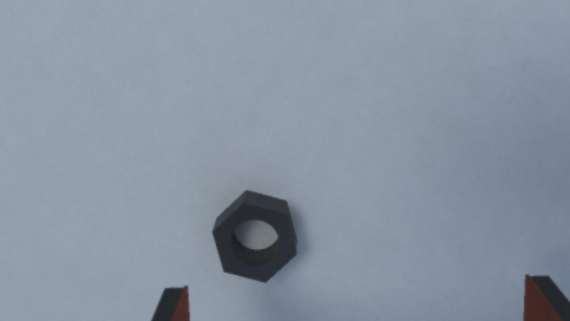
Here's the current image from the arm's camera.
**Relative to the hand, does the nut fall on the left or right?**
Left

**Check the distance from my fingertips to the surface at (104, 302). Measure in inches.**
About 3.1 inches

**In this image, is the surface at (471, 25) less than 2 inches from the tips of the fingers? Return a boolean.**
False

**How far is the nut beyond where the jaws currently end, along the gripper axis (inches)?**
About 1.4 inches

